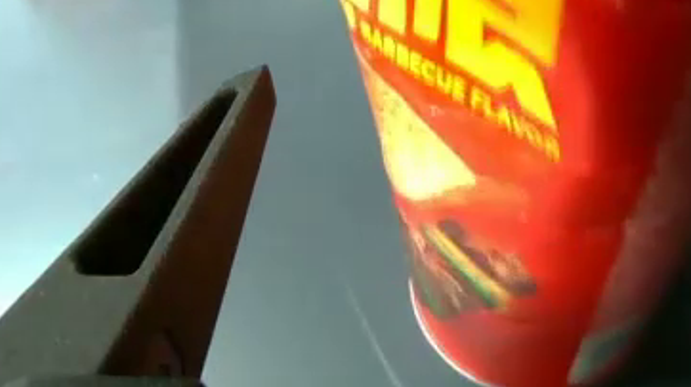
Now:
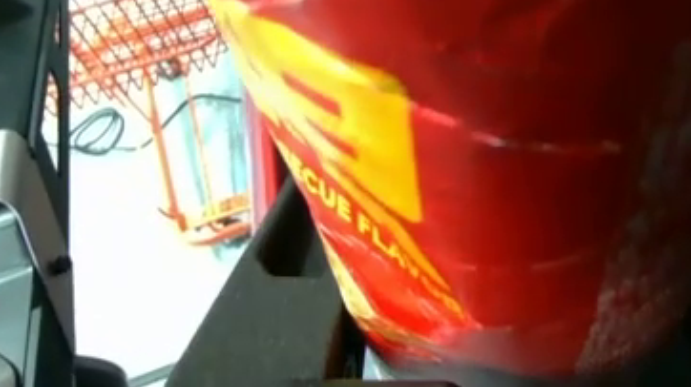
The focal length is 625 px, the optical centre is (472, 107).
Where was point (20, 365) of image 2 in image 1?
out of view
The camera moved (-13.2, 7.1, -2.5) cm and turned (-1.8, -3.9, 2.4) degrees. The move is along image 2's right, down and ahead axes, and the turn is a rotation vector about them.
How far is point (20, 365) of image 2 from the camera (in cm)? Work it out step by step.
Same point in image 1: out of view, so can't triangulate
Estimated depth ≈ 30.2 cm
